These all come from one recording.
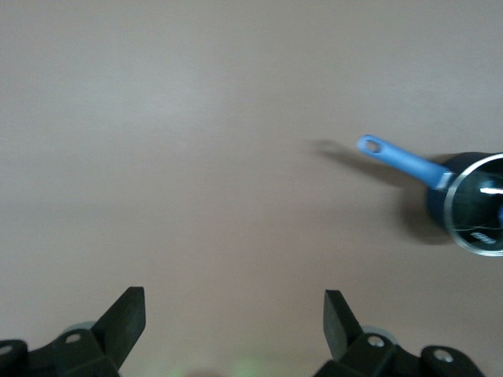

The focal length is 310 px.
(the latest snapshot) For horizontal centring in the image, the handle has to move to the left.
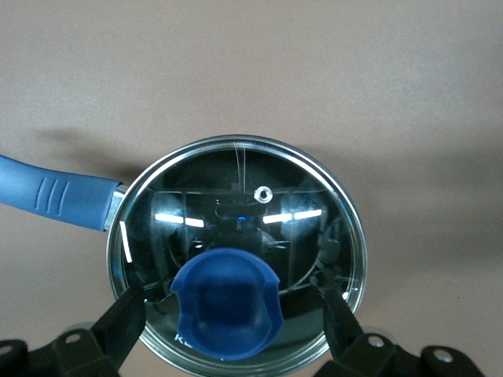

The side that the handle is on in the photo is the left.
